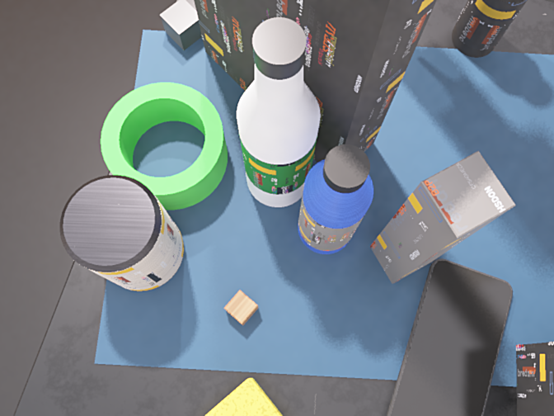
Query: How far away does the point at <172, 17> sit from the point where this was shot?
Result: 0.54 m
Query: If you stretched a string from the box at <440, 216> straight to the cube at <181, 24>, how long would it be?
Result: 0.34 m
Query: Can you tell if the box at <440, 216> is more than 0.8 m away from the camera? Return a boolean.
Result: false
